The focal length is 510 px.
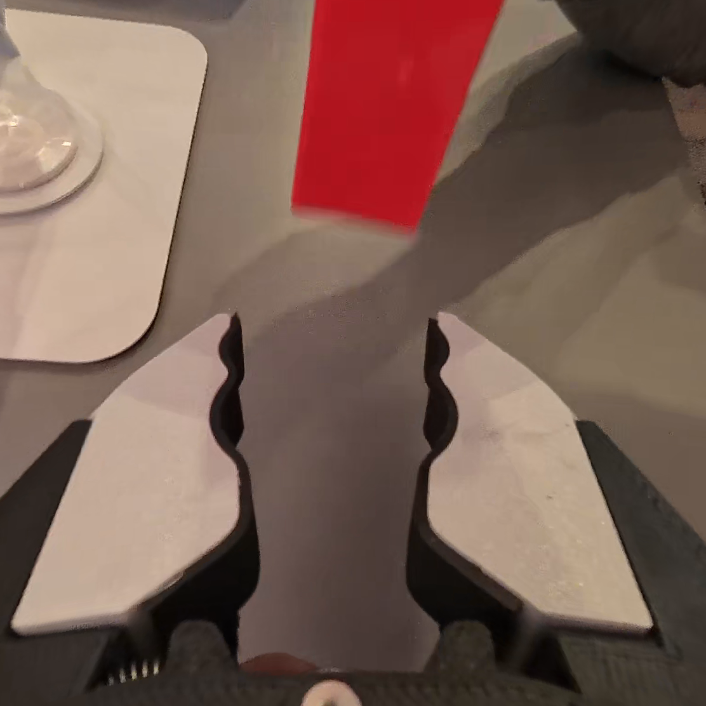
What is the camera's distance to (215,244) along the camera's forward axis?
0.823ft

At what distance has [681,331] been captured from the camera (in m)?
0.262

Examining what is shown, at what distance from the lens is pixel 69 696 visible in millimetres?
52

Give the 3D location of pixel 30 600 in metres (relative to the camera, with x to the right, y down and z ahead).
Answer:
(-0.040, 0.030, 0.061)

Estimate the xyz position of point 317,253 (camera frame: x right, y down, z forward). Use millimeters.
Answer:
(-19, -49, 256)

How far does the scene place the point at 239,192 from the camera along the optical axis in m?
0.268

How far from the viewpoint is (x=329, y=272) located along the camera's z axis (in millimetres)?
252

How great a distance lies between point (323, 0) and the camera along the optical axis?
0.284ft

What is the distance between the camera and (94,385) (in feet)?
0.698

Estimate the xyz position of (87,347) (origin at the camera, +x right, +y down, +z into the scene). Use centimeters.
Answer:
(-11.5, -0.2, 21.6)

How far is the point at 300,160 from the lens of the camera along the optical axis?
10.8 centimetres

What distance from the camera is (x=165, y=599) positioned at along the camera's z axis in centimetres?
6.2
